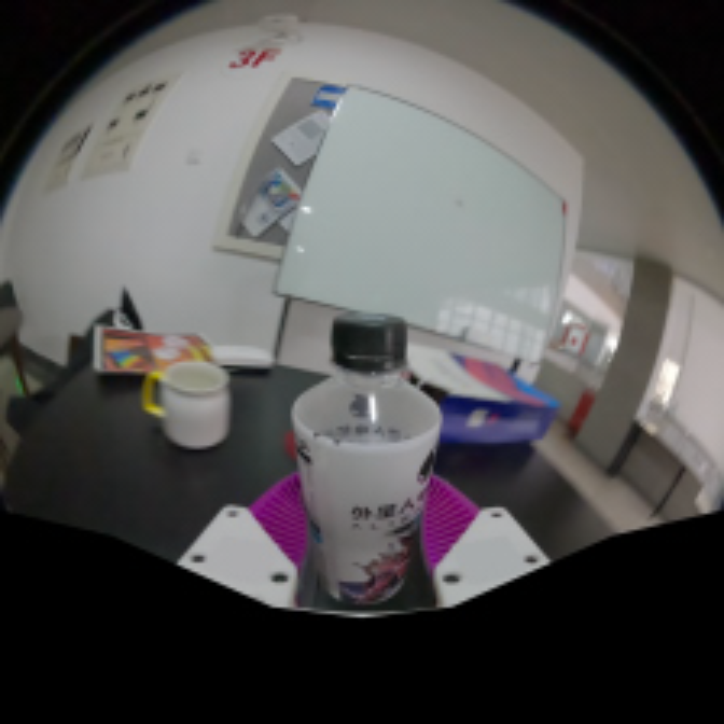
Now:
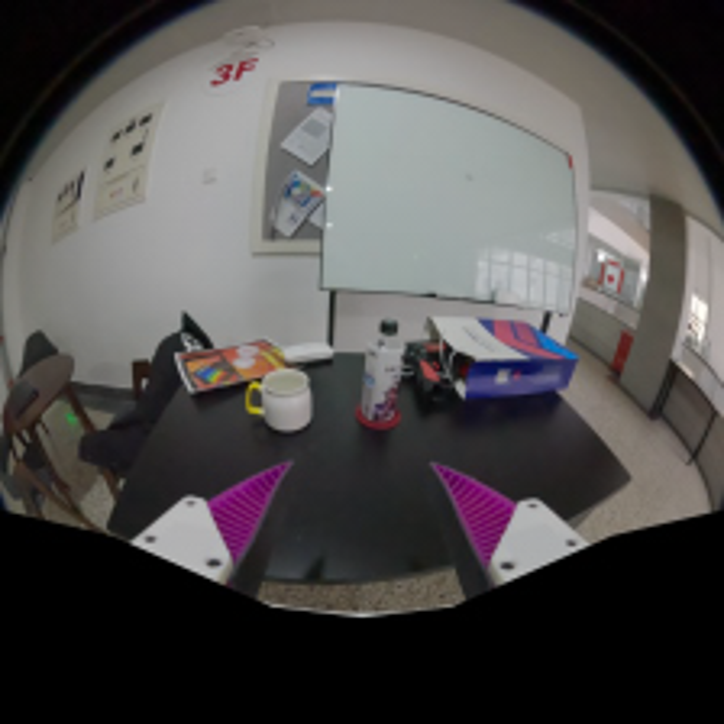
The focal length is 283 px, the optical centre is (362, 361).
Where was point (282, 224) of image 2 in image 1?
[251, 222]
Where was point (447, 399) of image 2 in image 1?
hidden
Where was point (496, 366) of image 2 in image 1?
[472, 405]
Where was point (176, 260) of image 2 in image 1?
[138, 238]
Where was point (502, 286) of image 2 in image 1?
[474, 324]
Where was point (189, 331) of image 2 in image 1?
[125, 311]
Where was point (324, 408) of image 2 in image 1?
[246, 427]
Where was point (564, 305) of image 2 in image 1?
[534, 355]
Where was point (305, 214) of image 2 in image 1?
[277, 216]
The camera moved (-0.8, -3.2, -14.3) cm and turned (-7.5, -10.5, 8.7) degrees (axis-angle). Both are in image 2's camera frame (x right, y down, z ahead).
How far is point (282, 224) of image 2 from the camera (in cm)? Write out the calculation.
In image 1: (251, 222)
Lens distortion: too large to triangulate
Depth by eye ~ 122.5 cm
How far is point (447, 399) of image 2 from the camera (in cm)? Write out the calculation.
In image 1: hidden, so can't triangulate
Depth by eye ~ 62.2 cm
